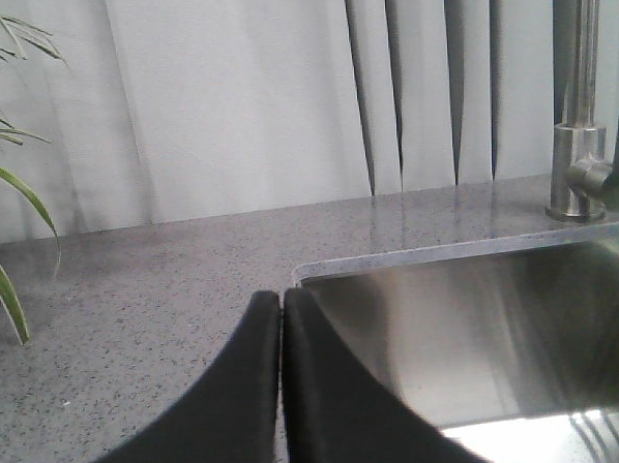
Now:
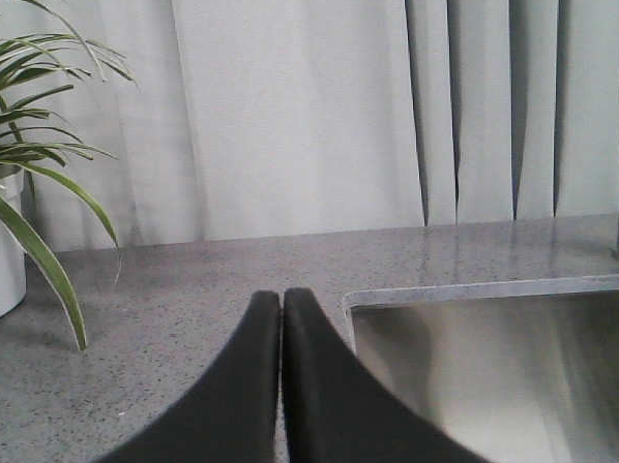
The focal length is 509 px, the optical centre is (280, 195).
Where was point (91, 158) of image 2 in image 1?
[22, 143]
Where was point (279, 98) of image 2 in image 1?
[221, 74]
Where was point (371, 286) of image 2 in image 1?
[321, 258]
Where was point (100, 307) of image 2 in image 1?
[43, 297]
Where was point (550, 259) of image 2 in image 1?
[490, 221]
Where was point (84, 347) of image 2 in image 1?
[26, 340]
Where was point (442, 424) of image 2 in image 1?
[398, 388]
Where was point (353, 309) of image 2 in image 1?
[303, 281]
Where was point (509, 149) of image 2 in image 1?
[449, 117]
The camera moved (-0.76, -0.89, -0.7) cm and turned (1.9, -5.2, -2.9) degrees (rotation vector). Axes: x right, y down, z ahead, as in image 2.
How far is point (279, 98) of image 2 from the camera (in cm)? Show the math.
Match in image 1: (221, 74)
Lens distortion: small
Without the rotation = (221, 74) rotated by (-1.9, 5.2, 2.9) degrees = (273, 91)
Parallax in y = 91 − 98 = -7 px, too small to triangulate
Depth by eye ≈ 66.7 cm
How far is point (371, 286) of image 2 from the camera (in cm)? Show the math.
Match in image 1: (321, 258)
Lens distortion: small
Without the rotation = (321, 258) rotated by (-1.9, 5.2, 2.9) degrees = (365, 279)
Parallax in y = 279 − 286 = -7 px, too small to triangulate
Depth by eye ≈ 53.8 cm
